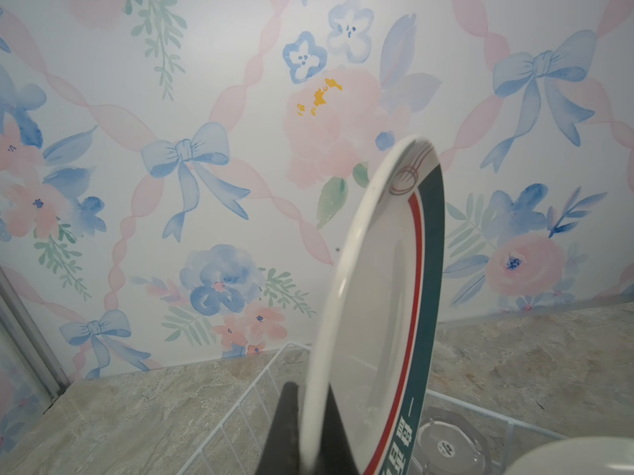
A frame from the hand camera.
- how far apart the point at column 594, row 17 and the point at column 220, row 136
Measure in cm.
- 56.5 cm
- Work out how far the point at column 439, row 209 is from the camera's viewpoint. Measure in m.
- 0.182 m
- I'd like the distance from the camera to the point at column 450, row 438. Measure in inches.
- 9.2 in
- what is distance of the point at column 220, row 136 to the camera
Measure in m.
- 0.422 m
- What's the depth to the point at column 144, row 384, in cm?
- 48.1 cm
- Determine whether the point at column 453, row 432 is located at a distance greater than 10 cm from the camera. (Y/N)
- Y
